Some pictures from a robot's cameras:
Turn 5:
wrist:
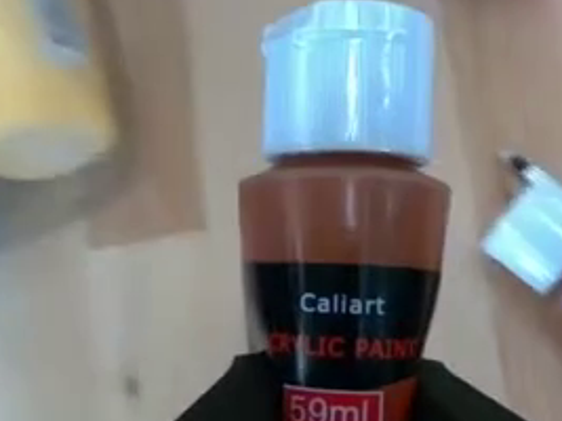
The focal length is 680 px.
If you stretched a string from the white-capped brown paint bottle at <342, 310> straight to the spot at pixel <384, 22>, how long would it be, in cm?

My estimate is 4.0 cm.

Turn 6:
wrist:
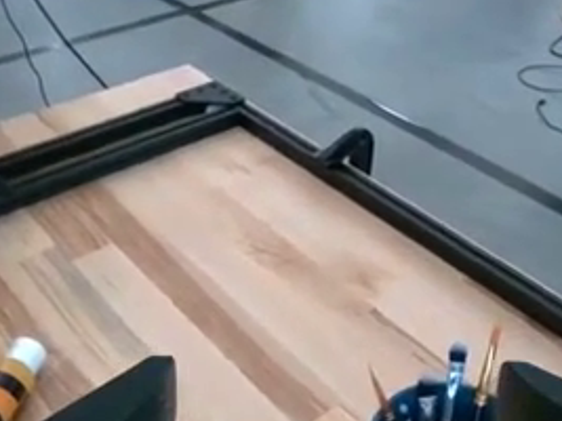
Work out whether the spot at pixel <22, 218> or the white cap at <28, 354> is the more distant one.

The spot at pixel <22, 218> is further.

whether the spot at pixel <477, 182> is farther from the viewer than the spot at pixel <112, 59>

no

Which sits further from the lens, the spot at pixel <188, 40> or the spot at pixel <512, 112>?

Looks like the spot at pixel <188, 40>.

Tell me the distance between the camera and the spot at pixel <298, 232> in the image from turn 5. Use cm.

9.2 cm, roughly.

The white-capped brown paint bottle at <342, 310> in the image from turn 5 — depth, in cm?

The camera is 8.9 cm from the white-capped brown paint bottle at <342, 310> in the image from turn 5.

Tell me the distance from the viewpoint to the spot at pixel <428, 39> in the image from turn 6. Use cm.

Looks like 326.1 cm.

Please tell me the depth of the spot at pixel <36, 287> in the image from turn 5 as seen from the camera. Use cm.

24.5 cm, roughly.

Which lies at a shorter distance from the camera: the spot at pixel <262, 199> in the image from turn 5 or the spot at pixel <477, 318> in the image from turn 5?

The spot at pixel <262, 199> in the image from turn 5, by the look of it.

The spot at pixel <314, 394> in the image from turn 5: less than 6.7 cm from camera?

no

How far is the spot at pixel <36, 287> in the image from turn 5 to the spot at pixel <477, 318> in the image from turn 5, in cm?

Somewhere around 15.3 cm.

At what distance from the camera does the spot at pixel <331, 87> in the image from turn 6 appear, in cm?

284.1 cm or so.

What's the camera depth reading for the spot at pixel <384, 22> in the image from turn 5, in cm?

The camera is 9.6 cm from the spot at pixel <384, 22> in the image from turn 5.

